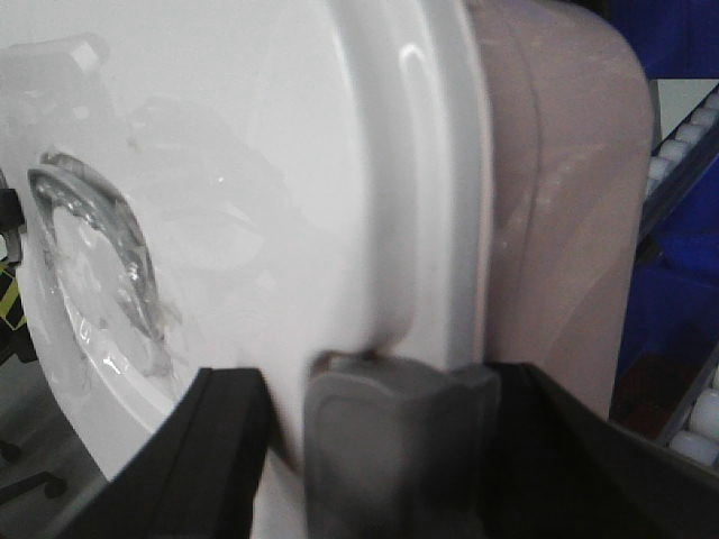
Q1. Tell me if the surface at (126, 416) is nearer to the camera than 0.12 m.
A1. nope

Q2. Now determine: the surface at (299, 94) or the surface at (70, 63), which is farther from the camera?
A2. The surface at (70, 63).

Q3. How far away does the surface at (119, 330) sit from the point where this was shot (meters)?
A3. The depth is 0.192 m.

